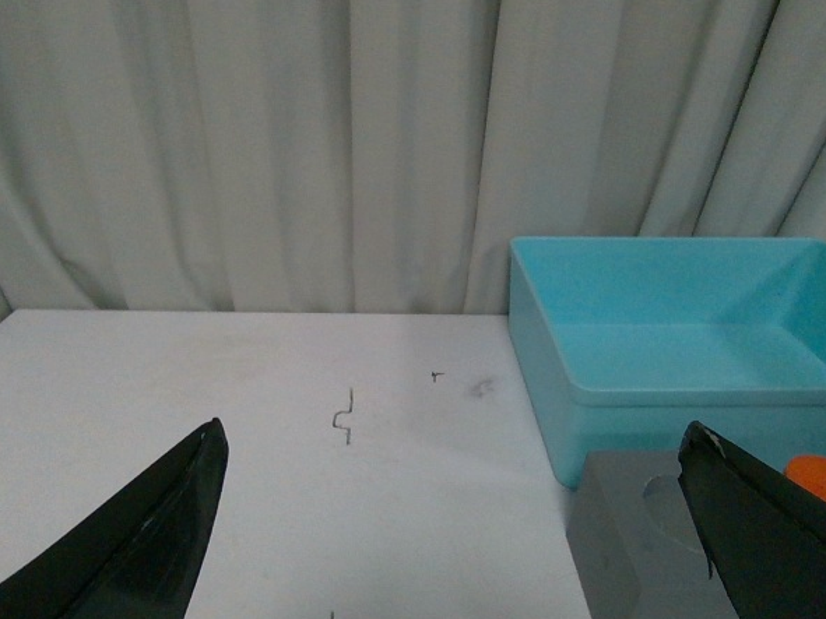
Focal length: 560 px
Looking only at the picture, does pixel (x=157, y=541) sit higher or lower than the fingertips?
lower
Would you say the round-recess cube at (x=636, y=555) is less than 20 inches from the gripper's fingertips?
yes
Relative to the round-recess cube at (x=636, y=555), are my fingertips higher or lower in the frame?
higher
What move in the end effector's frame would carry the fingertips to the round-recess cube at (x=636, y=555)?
4.5 inches to the right, 6.9 inches down, 4.0 inches forward
